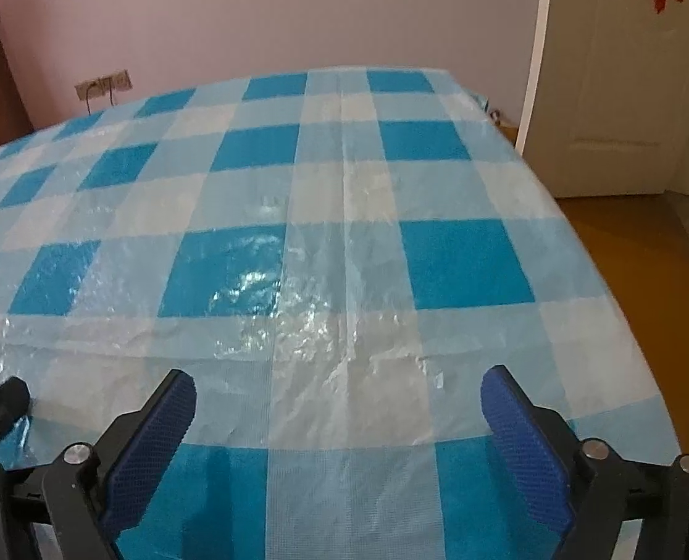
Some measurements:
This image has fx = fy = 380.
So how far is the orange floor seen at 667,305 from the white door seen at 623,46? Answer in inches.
I'd say 29.4 in.
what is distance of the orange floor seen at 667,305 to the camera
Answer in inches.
32.4 in, roughly.
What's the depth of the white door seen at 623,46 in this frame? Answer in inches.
Around 26.0 in.
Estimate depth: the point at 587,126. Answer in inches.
33.9 in or so.
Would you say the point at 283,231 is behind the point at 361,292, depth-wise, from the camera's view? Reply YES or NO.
YES
